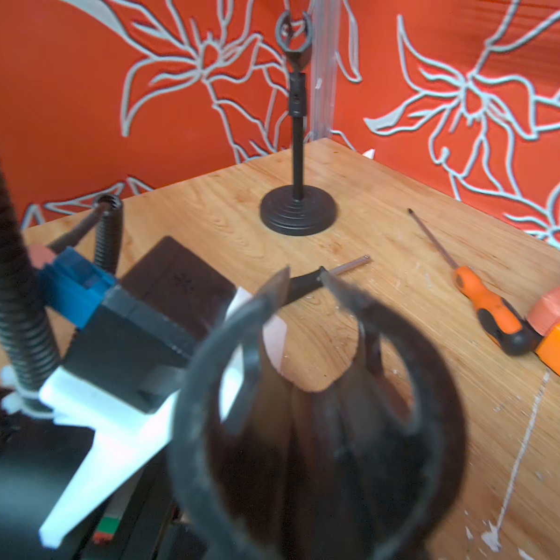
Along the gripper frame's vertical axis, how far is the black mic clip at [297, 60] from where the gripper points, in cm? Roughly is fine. Up: 13 centimeters.
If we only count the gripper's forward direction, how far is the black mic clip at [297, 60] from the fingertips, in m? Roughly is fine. Around 0.34 meters.
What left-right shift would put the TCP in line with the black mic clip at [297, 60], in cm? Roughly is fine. Left: 2 centimeters.
